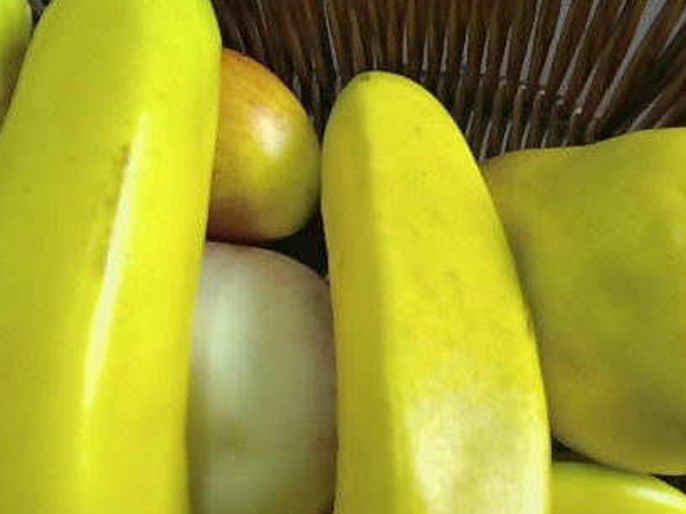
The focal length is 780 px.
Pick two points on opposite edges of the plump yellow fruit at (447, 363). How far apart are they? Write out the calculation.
Physical size: about 3.8 cm
Opposite edges: (337, 362), (537, 364)
Size in pixels = sqrt((537 - 337)^2 + (364 - 362)^2) = 200 px
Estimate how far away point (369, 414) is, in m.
0.137
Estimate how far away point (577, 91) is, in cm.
21.8
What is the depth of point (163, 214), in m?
0.142
